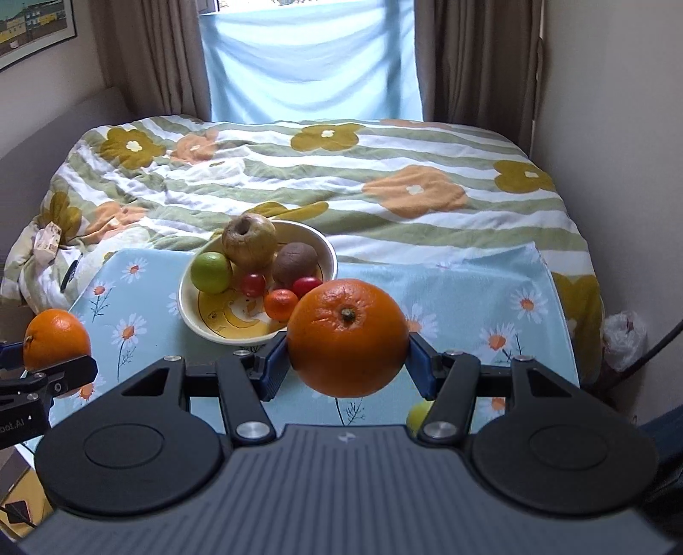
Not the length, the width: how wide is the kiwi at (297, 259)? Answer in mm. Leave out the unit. 59
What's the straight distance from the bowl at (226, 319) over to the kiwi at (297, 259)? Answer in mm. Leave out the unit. 111
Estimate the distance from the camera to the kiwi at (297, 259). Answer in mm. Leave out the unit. 370
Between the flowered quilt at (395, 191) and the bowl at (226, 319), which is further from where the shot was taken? flowered quilt
